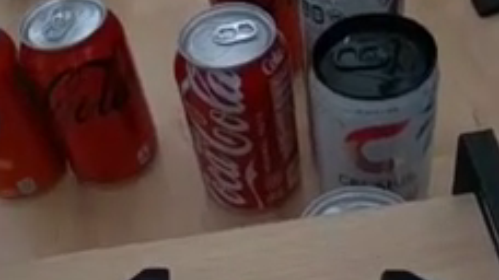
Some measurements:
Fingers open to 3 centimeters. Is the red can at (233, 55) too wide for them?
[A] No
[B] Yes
[B] Yes
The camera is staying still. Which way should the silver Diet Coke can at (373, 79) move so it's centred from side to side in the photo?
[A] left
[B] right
[A] left
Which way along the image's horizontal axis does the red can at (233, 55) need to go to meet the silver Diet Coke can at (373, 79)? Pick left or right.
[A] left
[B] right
[B] right
